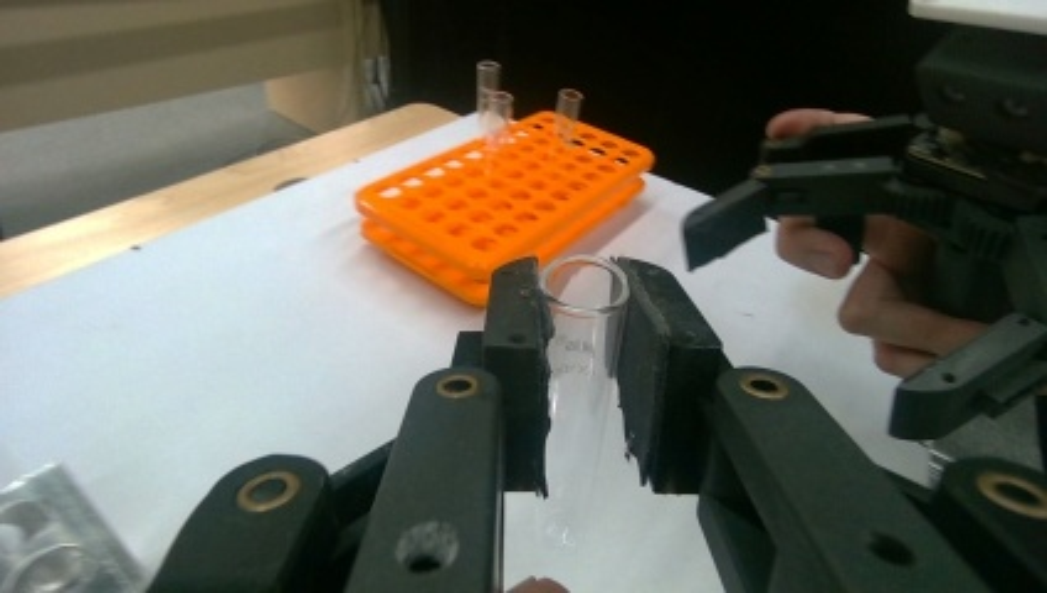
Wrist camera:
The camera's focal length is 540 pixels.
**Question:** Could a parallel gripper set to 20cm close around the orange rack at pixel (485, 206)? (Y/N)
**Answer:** Y.

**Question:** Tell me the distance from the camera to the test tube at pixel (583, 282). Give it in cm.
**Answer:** Around 11.0cm.

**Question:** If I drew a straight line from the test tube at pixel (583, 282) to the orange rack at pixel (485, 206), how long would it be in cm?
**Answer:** Around 27.6cm.

